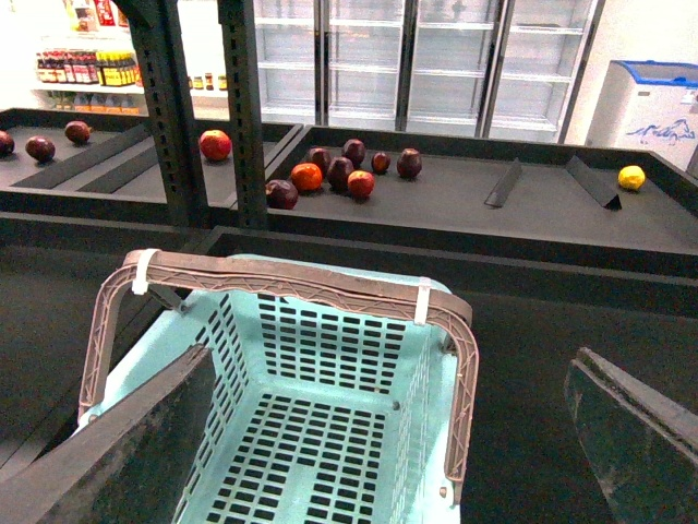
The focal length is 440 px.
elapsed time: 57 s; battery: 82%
depth of the single yellow fruit at (630, 176)
A rough figure will do. Don't use digits. Answer: One hundred twenty-nine centimetres
Guess how far the spot at pixel (304, 371) is from the lens. A rough figure will do. Don't use digits. Answer: Sixty centimetres
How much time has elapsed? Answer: 57 s
Estimate how far from the lens the spot at pixel (315, 350) is. A rough figure will do. Don't use digits. Answer: Fifty-eight centimetres
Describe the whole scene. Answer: The view looks like a small store, with an empty plastic basket in front and two dark gripper fingers at the sides. Behind the basket are black display bins with scattered red, purple, orange and yellow fruit. At the back are empty glass-door cabinets, shelves of bottles and a white chest with a blue rim.
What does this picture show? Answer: It shows an empty light green plastic basket with a brown handle in front of dark store display bins holding a few pieces of fruit.
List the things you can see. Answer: Basket, fruit, display bins, glass-door cabinets, bottles, white chest, gripper fingers
